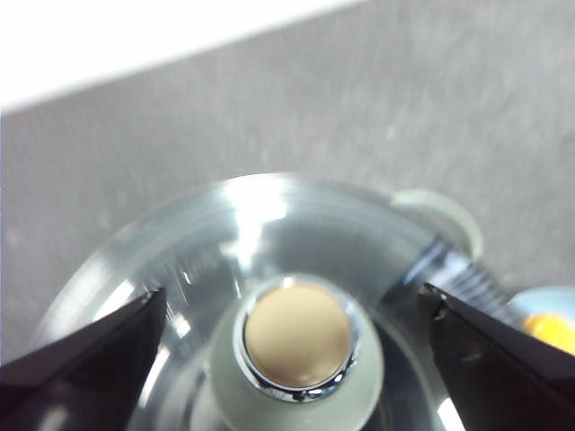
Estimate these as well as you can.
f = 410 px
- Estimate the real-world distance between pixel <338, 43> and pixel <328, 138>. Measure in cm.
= 20.9
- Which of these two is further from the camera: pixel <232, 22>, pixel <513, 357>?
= pixel <232, 22>
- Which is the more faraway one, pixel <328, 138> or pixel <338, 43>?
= pixel <338, 43>
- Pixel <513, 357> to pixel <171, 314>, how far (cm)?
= 18.7
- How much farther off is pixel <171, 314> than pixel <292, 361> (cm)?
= 8.7
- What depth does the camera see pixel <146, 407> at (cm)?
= 24.4
